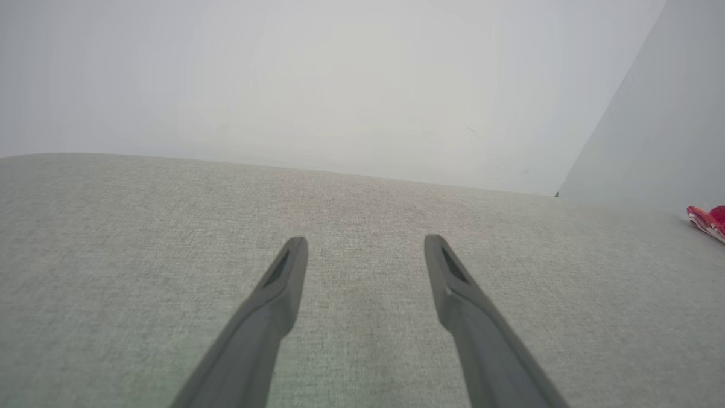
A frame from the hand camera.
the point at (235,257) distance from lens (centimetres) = 18.0
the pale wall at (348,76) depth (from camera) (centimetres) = 43.5
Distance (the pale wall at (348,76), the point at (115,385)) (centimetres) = 42.1
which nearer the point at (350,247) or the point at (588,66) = point at (350,247)
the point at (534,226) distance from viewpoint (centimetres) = 24.5
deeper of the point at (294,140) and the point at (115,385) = point at (294,140)
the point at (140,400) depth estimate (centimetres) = 11.5
